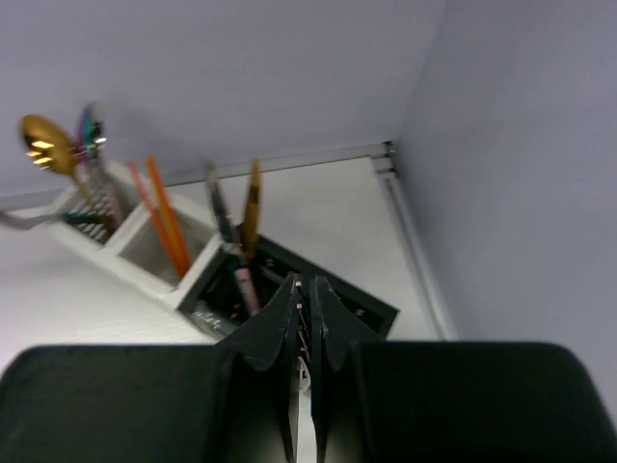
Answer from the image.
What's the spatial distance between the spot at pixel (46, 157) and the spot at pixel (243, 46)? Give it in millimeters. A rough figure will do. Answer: approx. 241 mm
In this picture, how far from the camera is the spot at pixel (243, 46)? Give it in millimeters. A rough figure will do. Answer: approx. 428 mm
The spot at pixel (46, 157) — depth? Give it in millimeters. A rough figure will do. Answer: approx. 387 mm
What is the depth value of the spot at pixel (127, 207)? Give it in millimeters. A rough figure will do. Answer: approx. 456 mm
